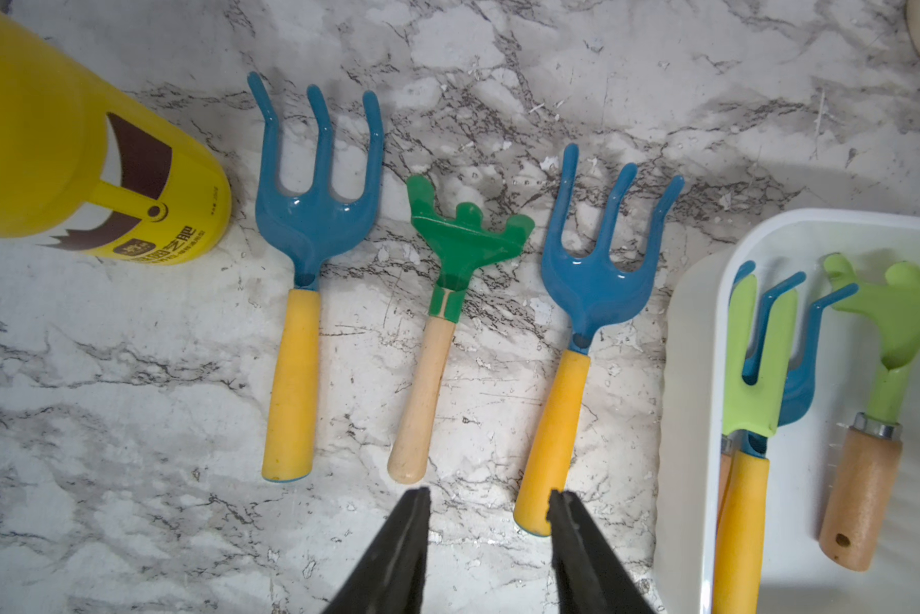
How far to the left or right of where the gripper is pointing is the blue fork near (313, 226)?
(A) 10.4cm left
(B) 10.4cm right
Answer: A
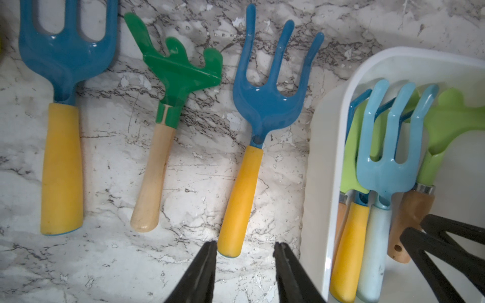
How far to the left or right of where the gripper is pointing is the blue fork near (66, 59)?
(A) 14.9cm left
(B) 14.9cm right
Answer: A
